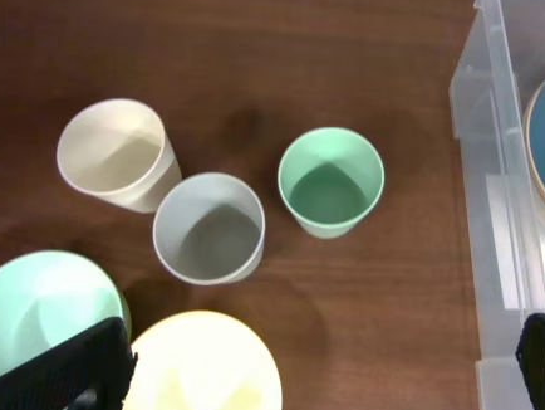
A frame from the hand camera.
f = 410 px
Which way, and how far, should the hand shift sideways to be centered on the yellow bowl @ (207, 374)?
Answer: left by 9.8 cm
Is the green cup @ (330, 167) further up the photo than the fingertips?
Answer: yes
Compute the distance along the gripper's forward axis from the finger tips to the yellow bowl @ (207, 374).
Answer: 15.7 cm
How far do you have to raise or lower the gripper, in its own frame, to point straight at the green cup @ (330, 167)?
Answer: down by 6.8 cm
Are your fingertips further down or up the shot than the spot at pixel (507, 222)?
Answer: down
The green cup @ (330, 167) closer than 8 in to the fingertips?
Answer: no
